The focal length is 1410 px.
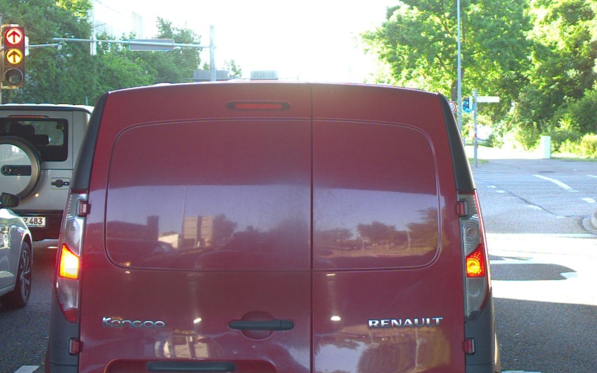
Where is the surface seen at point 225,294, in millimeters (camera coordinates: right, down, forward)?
(-260, 386, 5076)

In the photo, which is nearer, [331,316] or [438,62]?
[331,316]

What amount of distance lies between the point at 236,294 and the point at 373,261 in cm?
51

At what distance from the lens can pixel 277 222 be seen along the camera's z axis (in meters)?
5.07

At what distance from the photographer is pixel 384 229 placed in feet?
16.7

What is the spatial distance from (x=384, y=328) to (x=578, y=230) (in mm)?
19412

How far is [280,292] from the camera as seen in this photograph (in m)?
5.11

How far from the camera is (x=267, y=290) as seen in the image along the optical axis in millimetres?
5100

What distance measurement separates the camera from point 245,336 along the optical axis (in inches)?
198

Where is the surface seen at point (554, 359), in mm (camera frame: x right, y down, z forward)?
(1829, 1231, 10063)

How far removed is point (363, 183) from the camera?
5095 mm

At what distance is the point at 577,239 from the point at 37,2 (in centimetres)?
6100

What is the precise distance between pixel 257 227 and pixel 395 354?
0.68 m

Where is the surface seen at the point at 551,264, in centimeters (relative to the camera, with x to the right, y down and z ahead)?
(315, 97, 1755)

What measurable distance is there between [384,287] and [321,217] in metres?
0.34

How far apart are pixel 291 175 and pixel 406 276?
1.80ft

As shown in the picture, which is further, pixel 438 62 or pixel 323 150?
pixel 438 62

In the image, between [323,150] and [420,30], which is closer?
[323,150]

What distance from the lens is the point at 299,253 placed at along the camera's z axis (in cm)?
508

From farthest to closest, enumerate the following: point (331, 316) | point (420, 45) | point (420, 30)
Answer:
1. point (420, 45)
2. point (420, 30)
3. point (331, 316)

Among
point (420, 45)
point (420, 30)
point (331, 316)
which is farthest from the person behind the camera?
point (420, 45)

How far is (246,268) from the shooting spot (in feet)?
16.6

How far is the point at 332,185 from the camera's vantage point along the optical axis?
201 inches
